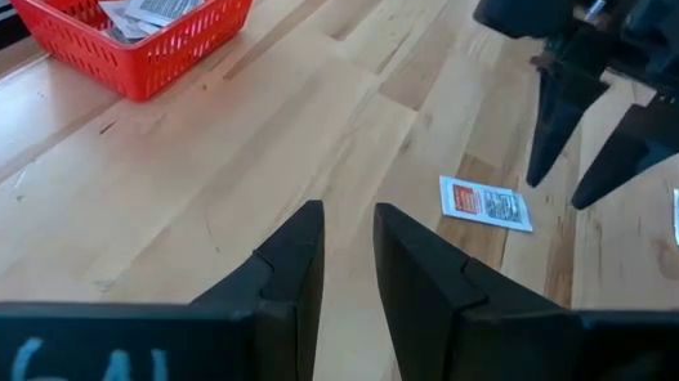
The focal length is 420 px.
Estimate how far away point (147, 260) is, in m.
0.214
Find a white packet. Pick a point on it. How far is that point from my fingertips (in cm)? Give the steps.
Where the fingertips would meet: pixel (357, 226), depth ~ 11.0 cm
White packet: pixel (479, 202), depth ~ 28.4 cm
Ahead = object depth - fingertip depth = 28.4 - 11.0 = 17.4 cm
Right of the fingertips ~ 10.0 cm
Down from the fingertips ~ 1.4 cm
Distance = sqrt(ahead**2 + right**2 + down**2) = sqrt(17.4**2 + 10.0**2 + 1.4**2) = 20.1 cm
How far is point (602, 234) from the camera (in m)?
0.287
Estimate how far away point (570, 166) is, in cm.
32.8
